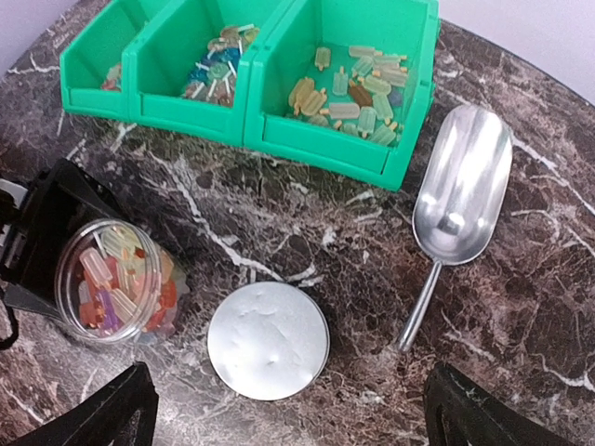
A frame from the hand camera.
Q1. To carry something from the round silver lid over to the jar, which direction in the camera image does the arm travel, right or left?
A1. left

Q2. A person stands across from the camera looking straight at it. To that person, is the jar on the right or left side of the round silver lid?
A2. right

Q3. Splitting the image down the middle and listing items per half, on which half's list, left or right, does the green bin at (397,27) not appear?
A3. left

